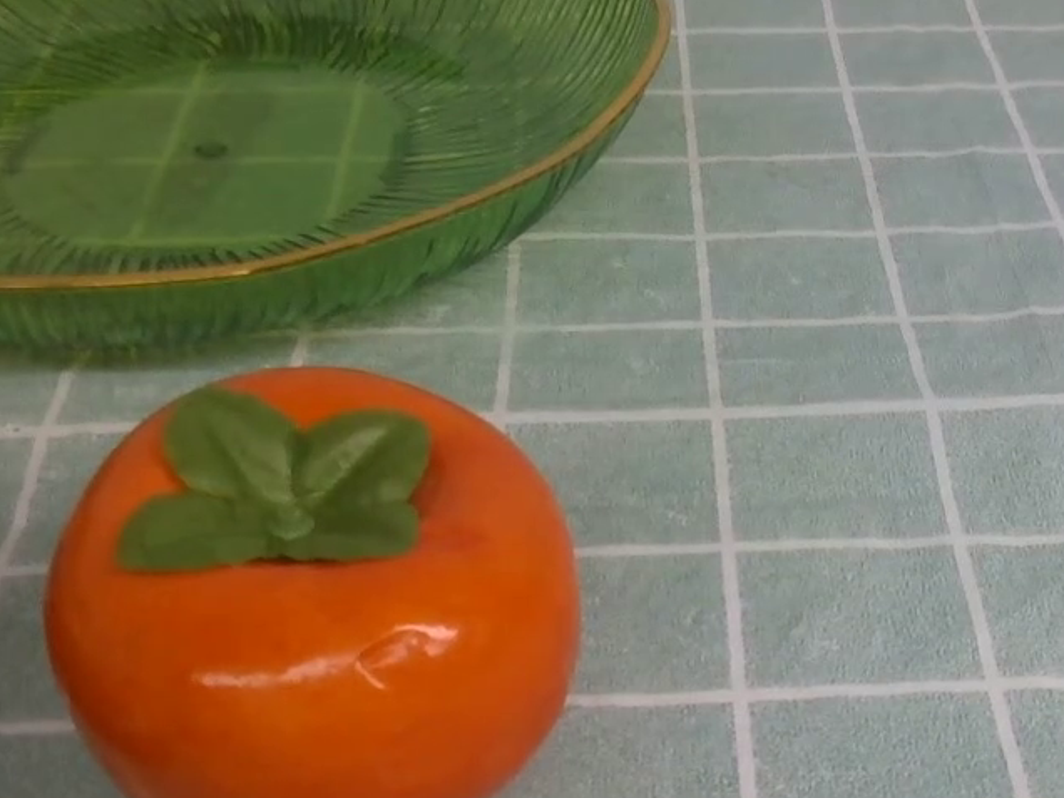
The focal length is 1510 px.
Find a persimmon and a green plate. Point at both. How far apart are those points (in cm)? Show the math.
Persimmon: pixel (315, 588), depth ≈ 22.2 cm
Green plate: pixel (144, 133), depth ≈ 43.2 cm
Gap in the image plane ≈ 16.3 cm
Depth gap = 43.2 - 22.2 = 21.0 cm
Total distance = √(gap in the image plane² + depth gap²) = √(16.3² + 21.0²) = 26.6 cm
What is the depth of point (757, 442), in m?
0.338
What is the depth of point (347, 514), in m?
0.236
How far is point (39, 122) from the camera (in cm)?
43.4
